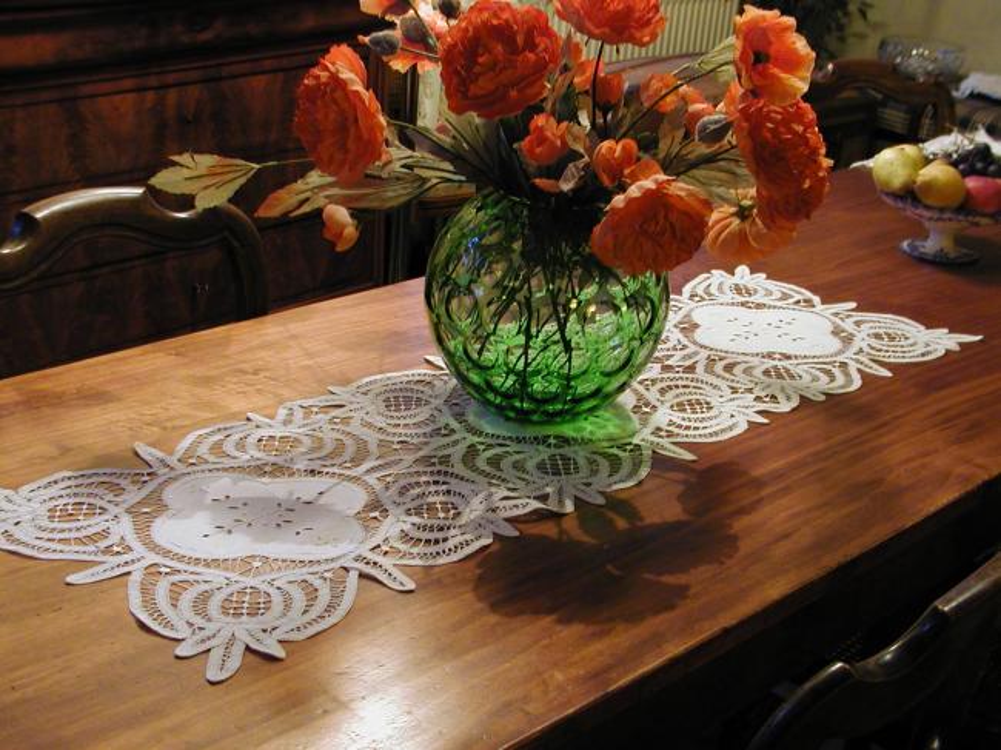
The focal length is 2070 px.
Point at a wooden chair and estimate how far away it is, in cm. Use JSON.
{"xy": [877, 99], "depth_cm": 433.3}
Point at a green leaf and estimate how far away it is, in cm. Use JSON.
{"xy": [378, 191], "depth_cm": 174.7}
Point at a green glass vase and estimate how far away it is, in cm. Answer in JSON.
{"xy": [536, 310], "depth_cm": 175.0}
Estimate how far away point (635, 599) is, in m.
1.60
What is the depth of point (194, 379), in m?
1.89
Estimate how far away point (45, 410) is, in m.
1.81
